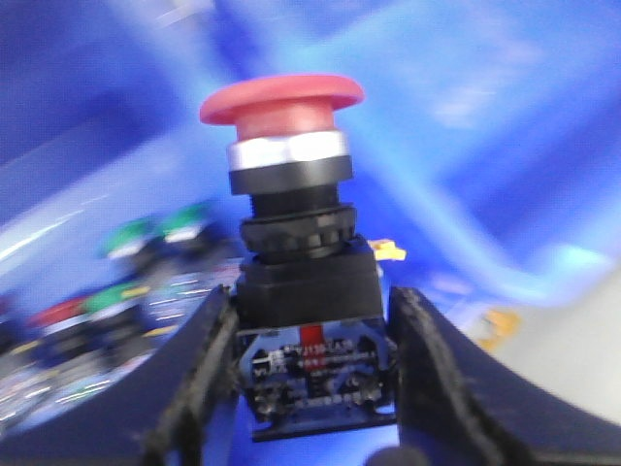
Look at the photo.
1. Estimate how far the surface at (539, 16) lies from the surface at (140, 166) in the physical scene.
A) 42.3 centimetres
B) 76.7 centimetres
A) 42.3 centimetres
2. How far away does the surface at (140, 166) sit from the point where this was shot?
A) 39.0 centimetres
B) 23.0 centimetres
A) 39.0 centimetres
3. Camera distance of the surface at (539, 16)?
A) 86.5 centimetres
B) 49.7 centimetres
B) 49.7 centimetres
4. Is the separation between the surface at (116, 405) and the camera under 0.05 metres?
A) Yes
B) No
B) No
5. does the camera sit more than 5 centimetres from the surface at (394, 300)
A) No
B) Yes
B) Yes
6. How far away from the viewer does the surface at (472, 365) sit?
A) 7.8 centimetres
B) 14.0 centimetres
A) 7.8 centimetres
